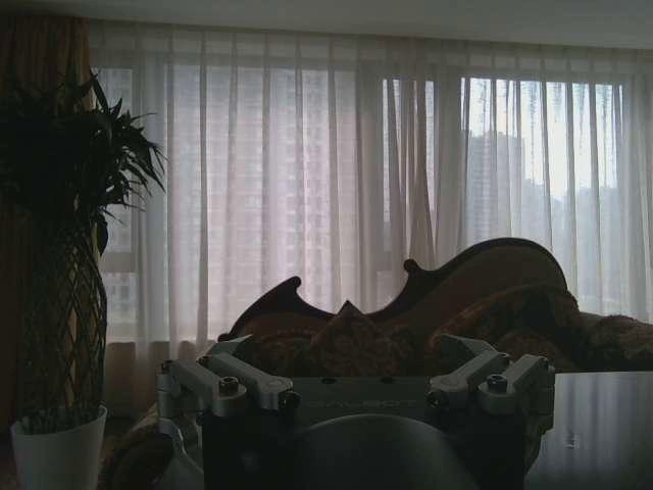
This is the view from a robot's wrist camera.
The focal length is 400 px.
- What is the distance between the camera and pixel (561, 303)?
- Maybe 165.5 cm.
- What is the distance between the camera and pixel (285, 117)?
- Maybe 240.5 cm.
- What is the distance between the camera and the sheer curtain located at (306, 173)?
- Maybe 241.6 cm.
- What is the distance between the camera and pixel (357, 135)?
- Maybe 244.8 cm.
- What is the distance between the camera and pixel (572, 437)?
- Maybe 41.5 cm.
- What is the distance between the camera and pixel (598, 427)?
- Maybe 44.3 cm.
